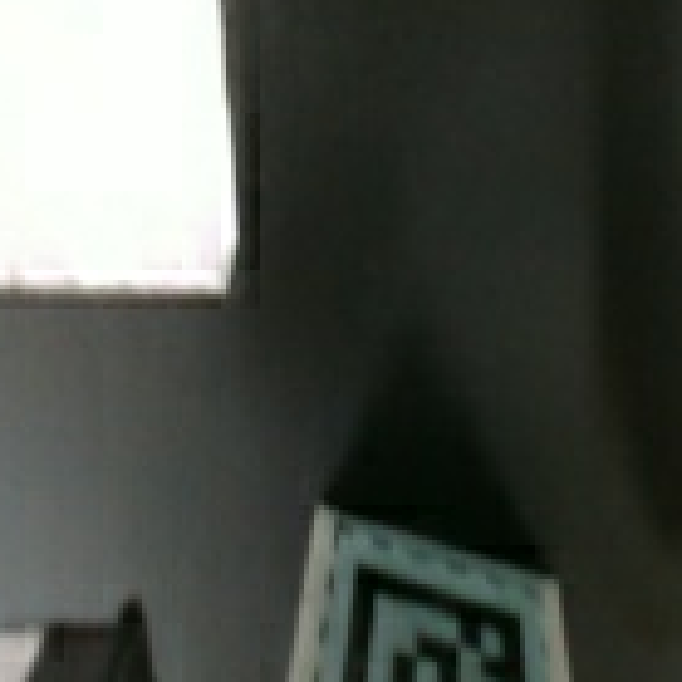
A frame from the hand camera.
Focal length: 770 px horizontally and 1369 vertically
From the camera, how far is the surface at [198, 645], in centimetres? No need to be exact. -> 11
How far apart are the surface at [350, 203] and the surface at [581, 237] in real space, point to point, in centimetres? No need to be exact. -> 3
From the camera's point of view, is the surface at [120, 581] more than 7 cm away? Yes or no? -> Yes
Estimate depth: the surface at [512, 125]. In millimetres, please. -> 83
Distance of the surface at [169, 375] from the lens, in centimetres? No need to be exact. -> 10
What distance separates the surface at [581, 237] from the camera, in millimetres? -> 85
